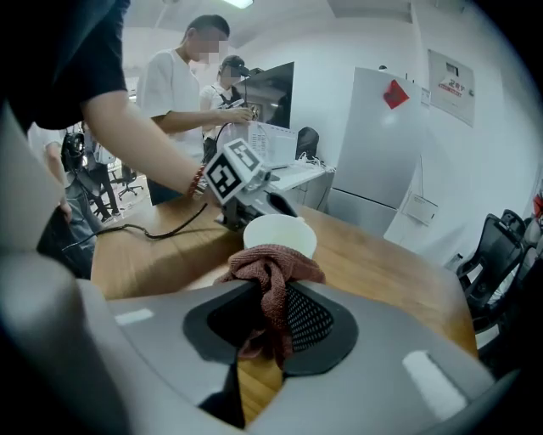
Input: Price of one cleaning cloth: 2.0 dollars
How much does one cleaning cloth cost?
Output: 2.0 dollars
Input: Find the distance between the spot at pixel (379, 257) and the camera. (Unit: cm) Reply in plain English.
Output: 25.5 centimetres or so.
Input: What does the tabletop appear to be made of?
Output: The tabletop appears to be made of wood or a wood-look material.
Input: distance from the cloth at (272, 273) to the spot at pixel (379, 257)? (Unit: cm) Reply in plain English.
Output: Looks like 31.1 centimetres.
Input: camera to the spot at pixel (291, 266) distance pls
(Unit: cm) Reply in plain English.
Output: The depth is 10.4 centimetres.
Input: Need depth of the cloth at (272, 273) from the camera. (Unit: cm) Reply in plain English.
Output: The depth is 10.1 centimetres.
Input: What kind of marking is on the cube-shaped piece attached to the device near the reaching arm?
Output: It has black-and-white square marker patterns on its faces.
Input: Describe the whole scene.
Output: A gripper holds a reddish-brown cloth by a white, cup-like container on a table, while a person's arm reaches in with another device. Two people stand in the background of a bright room with white walls. A pale refrigerator and some dark chairs are also in view.
